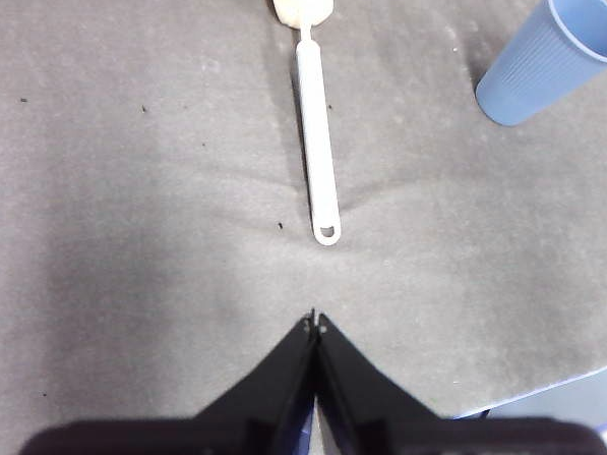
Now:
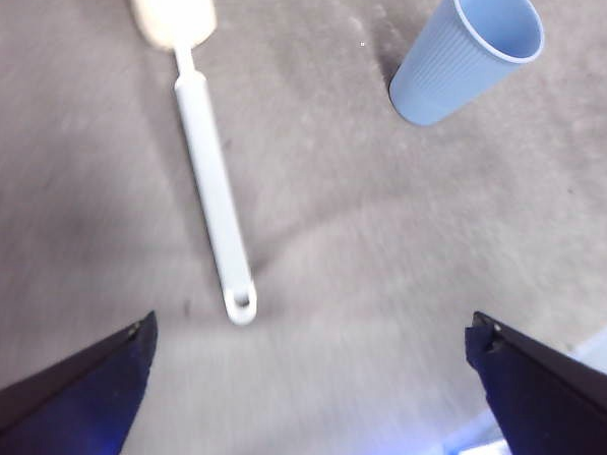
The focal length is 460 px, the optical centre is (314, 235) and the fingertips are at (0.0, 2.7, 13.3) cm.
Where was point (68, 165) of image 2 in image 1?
[202, 97]
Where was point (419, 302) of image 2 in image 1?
[485, 272]
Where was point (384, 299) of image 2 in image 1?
[453, 261]
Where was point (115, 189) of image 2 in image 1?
[235, 123]
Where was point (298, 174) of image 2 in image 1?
[386, 143]
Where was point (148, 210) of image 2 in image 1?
[260, 143]
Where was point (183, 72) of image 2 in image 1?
[303, 40]
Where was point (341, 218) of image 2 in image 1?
[420, 186]
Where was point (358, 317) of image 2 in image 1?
[427, 269]
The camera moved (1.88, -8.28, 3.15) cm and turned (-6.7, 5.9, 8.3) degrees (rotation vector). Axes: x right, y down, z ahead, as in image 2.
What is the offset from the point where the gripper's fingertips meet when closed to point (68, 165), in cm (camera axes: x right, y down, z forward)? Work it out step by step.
Same point in image 1: (202, 97)
Lens distortion: small
With the camera's turn undone = (202, 97) rotated by (6.7, -5.9, -8.3) degrees = (120, 53)
Parallax in y = 53 - 165 = -112 px
Pixels from centre = 53 - 235 = -182 px
Depth = (focal length * move down - pixels from centre * move ahead) / parallax = (460 * (-8.28) - (-182) * 3.15) / (-112) = (-3808.8 - (-573.3)) / (-112) = -3235.5 / (-112) = 28.9 cm
Right of the camera: about -15.3 cm
Down from the camera: about -4.4 cm
Offset = (right, down, depth) - fingertips = (-15.3, -4.4, 28.9) - (0.0, 2.7, 13.3) = (-15.3, -7.1, 15.6) cm
Between the fingers? no
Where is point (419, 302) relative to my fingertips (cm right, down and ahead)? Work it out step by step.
Same point in image 1: (485, 272)
Lens distortion: small
With the camera's turn undone = (485, 272) rotated by (6.7, -5.9, -8.3) degrees = (433, 197)
Parallax in y = 197 - 302 = -105 px
Pixels from centre = 197 - 235 = -38 px
Depth = (focal length * move down - pixels from centre * move ahead) / parallax = (460 * (-8.28) - (-38) * 3.15) / (-105) = (-3808.8 - (-119.7)) / (-105) = -3689.1 / (-105) = 35.1 cm
Right of the camera = (x - centre x) * depth / focal length = (419 - 314) * 35.1 / 460 = 8.0 cm
Down from the camera = (y - centre y) * depth / focal length = (302 - 235) * 35.1 / 460 = 5.1 cm
Offset = (right, down, depth) - fingertips = (8.0, 5.1, 35.1) - (0.0, 2.7, 13.3) = (8.0, 2.4, 21.8) cm
Between the fingers? no
